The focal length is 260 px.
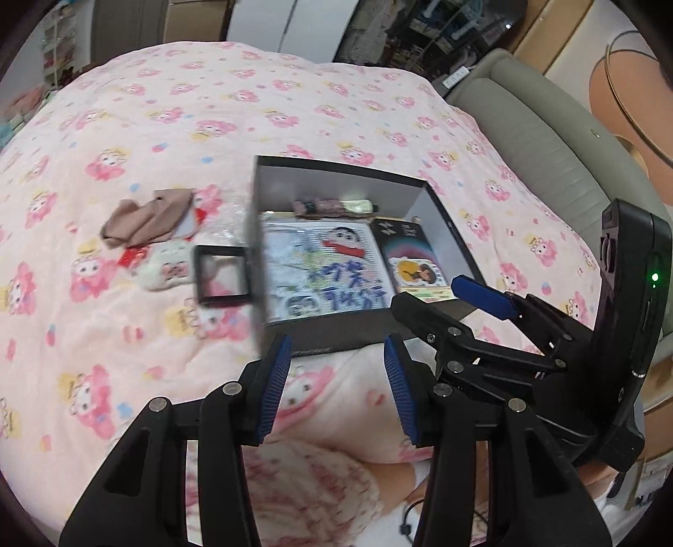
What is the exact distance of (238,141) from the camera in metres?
0.44

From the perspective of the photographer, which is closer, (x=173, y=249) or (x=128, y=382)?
(x=128, y=382)

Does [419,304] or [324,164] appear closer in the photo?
[419,304]

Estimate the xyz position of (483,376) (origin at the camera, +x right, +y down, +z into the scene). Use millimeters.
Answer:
(59, 40, 85)

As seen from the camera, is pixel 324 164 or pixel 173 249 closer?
pixel 173 249

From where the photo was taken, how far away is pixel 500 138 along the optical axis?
2.759 ft

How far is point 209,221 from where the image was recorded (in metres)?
0.35

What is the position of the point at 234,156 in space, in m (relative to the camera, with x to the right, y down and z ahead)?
(-0.186, -0.218, 0.417)

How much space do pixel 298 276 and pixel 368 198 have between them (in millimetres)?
208

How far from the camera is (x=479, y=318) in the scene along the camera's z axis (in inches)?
16.04

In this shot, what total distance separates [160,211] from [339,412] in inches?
13.64

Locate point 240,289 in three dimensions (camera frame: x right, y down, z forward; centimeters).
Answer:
(-12.0, 1.8, 31.1)

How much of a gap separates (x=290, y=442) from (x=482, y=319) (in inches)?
14.93

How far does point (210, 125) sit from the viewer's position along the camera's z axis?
0.44 m

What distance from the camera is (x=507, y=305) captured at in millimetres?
154

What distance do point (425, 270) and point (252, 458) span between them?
1.124 feet

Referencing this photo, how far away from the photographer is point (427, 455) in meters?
0.26

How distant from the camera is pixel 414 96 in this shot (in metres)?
0.82

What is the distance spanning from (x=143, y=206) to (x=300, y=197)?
0.804 ft

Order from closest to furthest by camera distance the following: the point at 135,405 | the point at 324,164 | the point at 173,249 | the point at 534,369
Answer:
the point at 534,369 < the point at 135,405 < the point at 173,249 < the point at 324,164

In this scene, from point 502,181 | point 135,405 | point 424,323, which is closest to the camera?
point 424,323

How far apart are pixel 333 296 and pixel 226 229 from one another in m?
0.18

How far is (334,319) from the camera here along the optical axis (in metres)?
0.23
